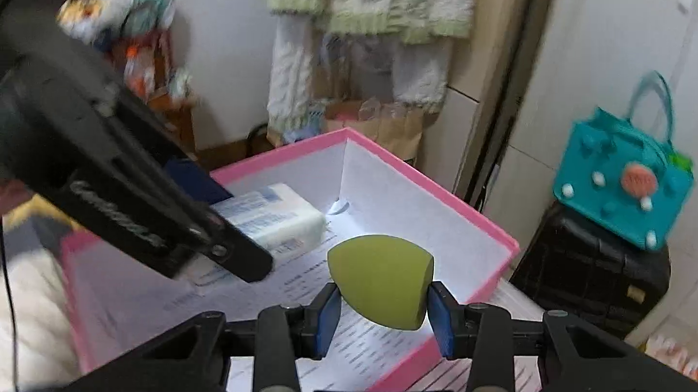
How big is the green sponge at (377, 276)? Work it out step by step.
Physical size ≈ 3.6 cm
Opposite edges: (370, 320), (385, 235)
Size in pixels = √((385 - 370)² + (320 - 235)²) = 86 px
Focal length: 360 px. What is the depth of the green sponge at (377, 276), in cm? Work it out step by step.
Depth = focal length · physical size / size in pixels = 360 · 3.6 / 86 = 15.1 cm
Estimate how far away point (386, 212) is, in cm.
36.5
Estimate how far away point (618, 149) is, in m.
0.620
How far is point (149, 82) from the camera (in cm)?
87.8
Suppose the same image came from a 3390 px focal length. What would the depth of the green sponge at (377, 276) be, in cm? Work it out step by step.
Depth = focal length · physical size / size in pixels = 3390 · 3.6 / 86 = 141.9 cm
